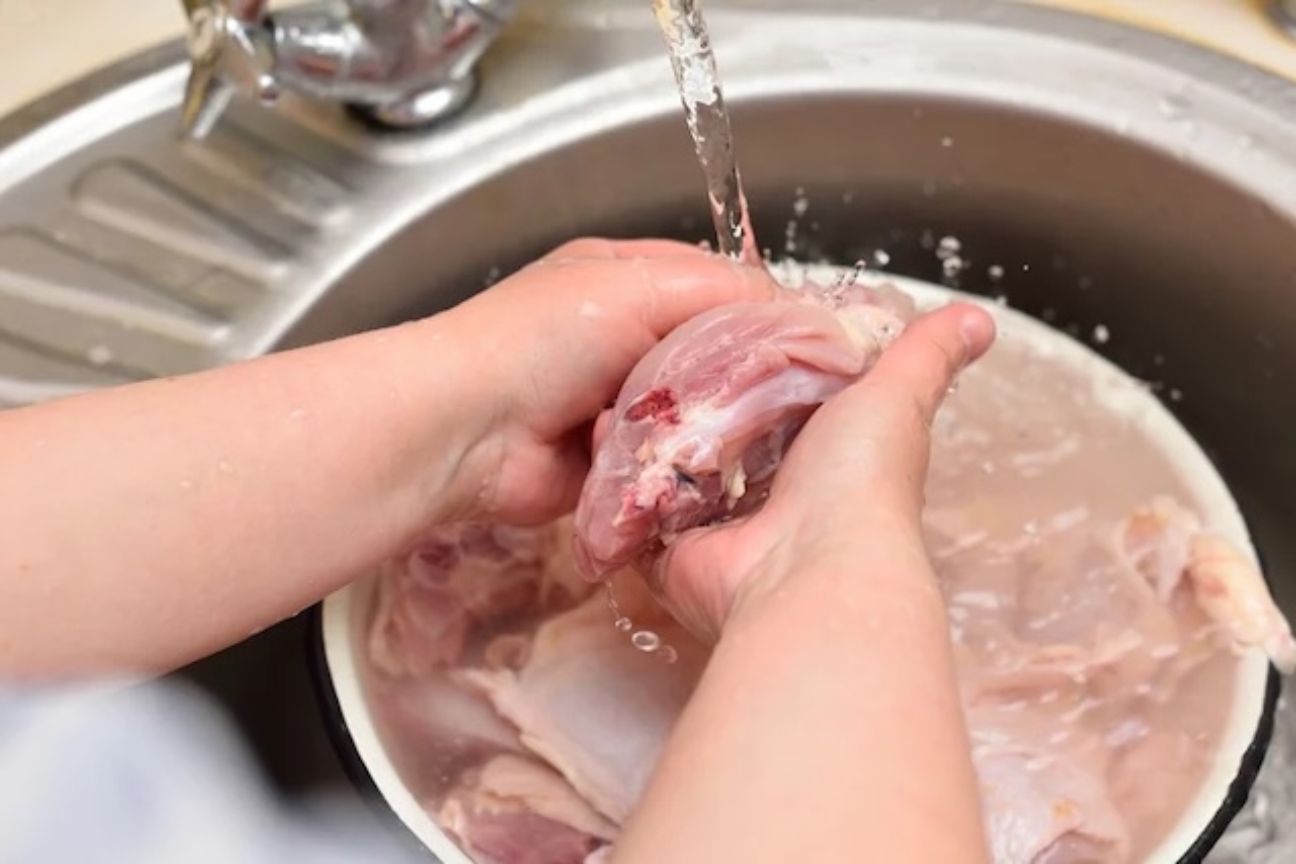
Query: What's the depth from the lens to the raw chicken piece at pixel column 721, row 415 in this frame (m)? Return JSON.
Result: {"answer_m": 0.643}
